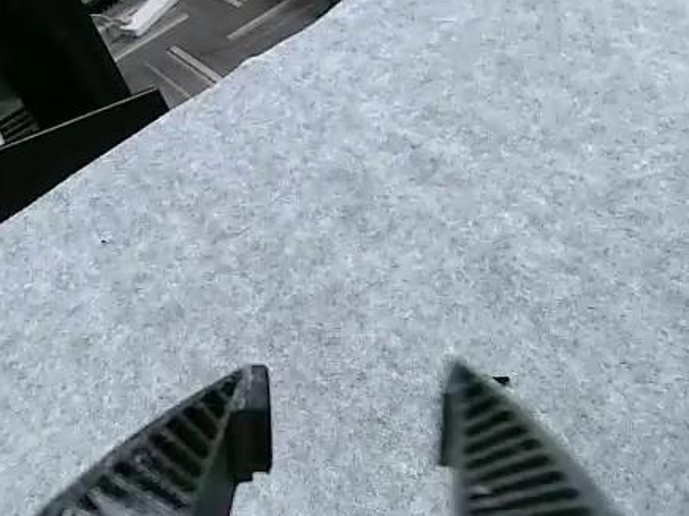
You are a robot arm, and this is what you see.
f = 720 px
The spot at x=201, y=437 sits 107 millimetres from the camera.
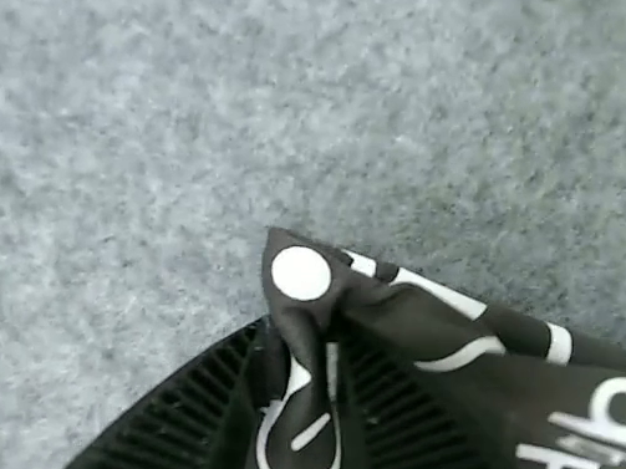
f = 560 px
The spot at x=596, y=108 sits 119 millimetres from the camera.
